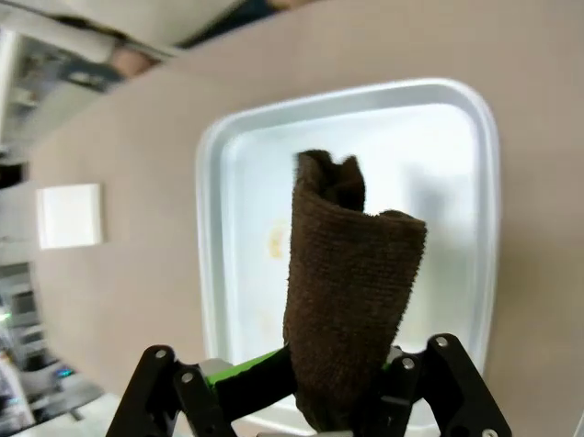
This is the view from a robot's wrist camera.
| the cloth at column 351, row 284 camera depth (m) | 0.084 |
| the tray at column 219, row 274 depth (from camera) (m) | 0.381 |
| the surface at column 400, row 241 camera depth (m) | 0.080 |
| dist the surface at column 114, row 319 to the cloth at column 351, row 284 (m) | 0.580 |
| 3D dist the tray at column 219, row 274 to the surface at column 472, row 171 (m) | 0.289 |
